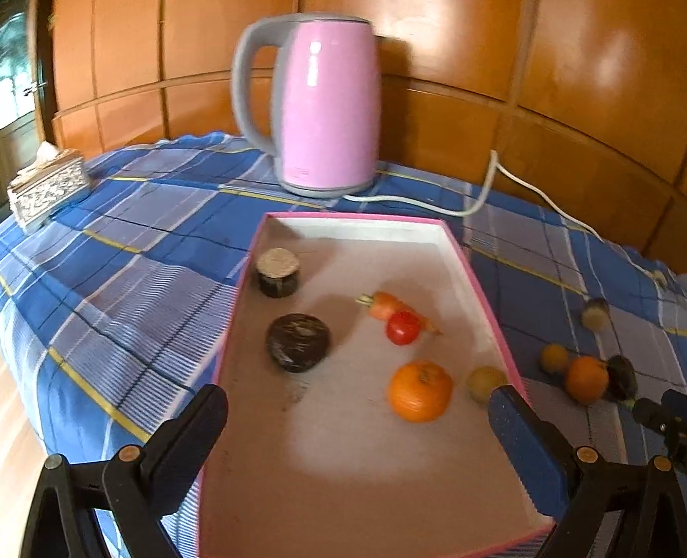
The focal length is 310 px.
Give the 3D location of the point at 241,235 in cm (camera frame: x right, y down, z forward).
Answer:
(-11.4, -4.9, 33.4)

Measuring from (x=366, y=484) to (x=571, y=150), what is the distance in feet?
1.850

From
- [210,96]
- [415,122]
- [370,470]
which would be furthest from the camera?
[210,96]

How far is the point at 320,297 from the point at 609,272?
422 millimetres

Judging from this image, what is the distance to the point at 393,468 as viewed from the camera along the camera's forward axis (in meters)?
0.157

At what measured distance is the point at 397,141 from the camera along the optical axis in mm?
513

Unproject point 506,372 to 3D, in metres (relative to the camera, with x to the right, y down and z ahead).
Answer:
(0.110, 0.062, 0.184)

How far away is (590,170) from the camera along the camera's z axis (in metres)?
0.399

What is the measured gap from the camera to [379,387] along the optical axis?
19.9 centimetres

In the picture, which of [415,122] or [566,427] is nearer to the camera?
[566,427]

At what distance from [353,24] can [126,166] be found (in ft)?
1.821

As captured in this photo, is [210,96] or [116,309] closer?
[116,309]

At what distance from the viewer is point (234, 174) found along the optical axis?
46.3 cm

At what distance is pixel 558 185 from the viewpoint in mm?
442

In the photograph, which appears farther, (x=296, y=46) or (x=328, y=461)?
(x=296, y=46)

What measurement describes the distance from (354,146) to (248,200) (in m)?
0.154

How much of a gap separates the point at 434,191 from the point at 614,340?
0.326 meters

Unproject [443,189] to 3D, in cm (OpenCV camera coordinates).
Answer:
(15.3, -14.0, 45.2)

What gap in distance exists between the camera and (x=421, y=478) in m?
0.152

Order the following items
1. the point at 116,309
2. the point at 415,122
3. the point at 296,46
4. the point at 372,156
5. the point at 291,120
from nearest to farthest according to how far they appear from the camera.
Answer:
the point at 116,309, the point at 296,46, the point at 291,120, the point at 372,156, the point at 415,122

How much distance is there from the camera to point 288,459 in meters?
0.158

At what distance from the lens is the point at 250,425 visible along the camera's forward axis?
17.2cm

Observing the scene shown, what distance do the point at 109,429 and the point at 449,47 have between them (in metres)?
0.623
